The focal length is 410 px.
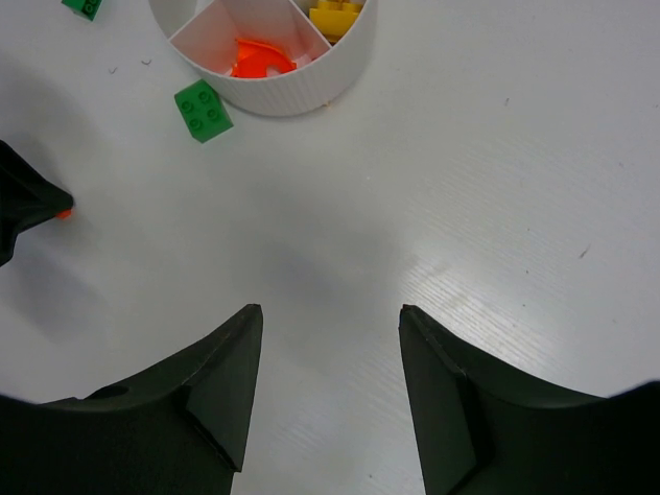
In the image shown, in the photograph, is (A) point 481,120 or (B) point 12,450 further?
(A) point 481,120

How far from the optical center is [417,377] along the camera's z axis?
117mm

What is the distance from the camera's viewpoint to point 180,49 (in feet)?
0.87

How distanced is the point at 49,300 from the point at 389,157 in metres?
0.32

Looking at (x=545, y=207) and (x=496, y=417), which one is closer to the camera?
(x=496, y=417)

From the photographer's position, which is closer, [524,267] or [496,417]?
[496,417]

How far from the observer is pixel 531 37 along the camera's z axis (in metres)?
0.32

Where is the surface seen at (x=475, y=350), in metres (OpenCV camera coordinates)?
(0.035, 0.025, 0.098)

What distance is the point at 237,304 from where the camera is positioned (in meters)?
0.34

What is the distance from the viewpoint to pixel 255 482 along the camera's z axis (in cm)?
33.8

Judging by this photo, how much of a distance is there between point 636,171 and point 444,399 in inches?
12.65

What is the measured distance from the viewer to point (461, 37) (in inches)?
12.98

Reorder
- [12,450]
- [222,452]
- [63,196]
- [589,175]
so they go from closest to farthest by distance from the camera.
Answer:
[12,450]
[222,452]
[589,175]
[63,196]

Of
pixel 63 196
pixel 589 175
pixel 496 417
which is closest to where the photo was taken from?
pixel 496 417

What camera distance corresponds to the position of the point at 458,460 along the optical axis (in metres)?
0.08

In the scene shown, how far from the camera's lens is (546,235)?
318mm

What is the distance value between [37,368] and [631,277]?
1.649 ft

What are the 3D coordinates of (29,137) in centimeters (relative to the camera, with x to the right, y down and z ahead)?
(-26.8, -9.8, 37.0)

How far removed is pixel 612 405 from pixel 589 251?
32.5 cm

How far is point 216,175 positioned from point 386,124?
148 millimetres

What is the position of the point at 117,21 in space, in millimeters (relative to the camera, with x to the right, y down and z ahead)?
(-187, -198, 363)

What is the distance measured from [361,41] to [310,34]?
0.116ft

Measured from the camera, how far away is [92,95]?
0.36 metres
